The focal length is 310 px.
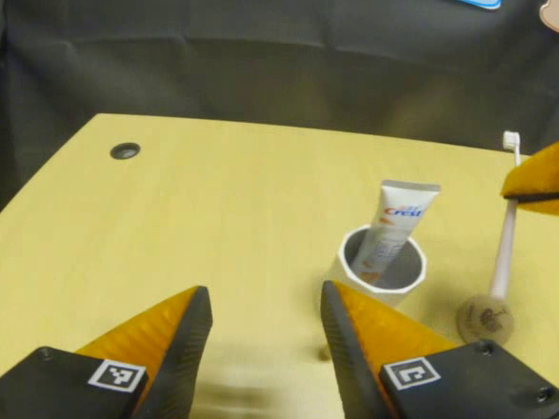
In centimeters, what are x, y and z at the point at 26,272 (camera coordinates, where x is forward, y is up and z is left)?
(29.8, -12.0, 34.1)

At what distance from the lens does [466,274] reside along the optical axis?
0.385 meters

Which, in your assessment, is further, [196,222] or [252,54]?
[252,54]

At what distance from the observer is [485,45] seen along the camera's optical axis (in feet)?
1.660

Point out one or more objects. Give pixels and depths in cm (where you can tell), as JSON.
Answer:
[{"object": "toothpaste", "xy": [396, 227], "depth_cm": 25.6}, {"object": "toothbrush", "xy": [505, 234]}, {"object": "cup", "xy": [388, 282], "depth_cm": 32.5}, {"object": "coaster", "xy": [484, 318], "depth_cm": 31.9}]

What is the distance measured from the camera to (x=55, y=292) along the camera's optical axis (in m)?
0.292

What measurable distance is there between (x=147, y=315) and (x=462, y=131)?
0.861 meters

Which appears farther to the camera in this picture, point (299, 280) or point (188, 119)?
point (188, 119)

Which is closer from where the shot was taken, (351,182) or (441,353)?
(441,353)

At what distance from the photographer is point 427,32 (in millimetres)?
518

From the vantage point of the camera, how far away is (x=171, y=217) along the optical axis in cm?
42.7

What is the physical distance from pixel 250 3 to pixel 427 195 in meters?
0.598

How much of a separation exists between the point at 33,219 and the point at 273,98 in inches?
23.63

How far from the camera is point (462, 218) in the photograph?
48.4 cm

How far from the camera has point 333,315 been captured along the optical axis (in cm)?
12.8

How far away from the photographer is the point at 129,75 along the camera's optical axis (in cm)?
63.9

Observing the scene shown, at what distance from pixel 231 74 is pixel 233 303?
0.580 metres

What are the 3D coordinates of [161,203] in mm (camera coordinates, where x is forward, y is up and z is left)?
(446, 6, 183)
